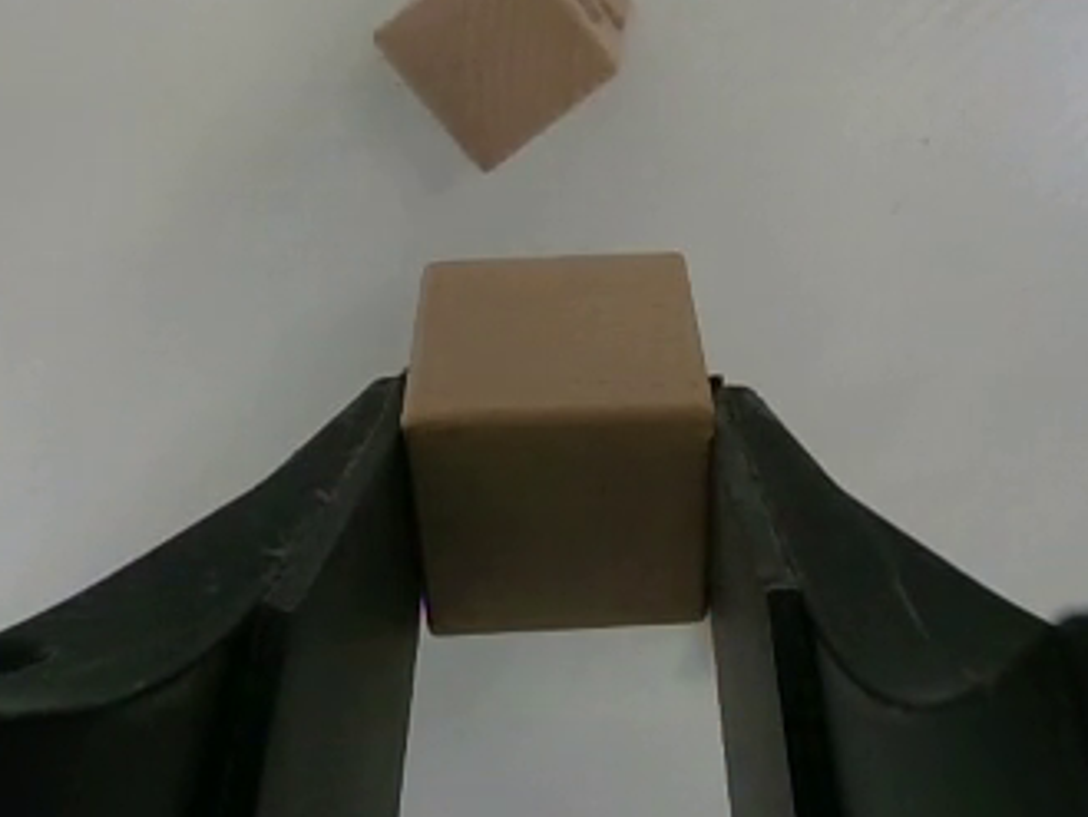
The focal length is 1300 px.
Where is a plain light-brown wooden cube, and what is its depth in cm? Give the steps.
Pixel: (557, 382)
Opposite edges: (552, 258), (567, 625)
Apparent span = √((567 - 552)² + (625 - 258)²) = 367 px
True span ≈ 4.0 cm
Depth = focal length · true span / apparent span = 1300 · 4.0 / 367 = 14.2 cm
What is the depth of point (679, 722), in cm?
32.3
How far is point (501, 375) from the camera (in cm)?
13.1
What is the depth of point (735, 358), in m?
0.292
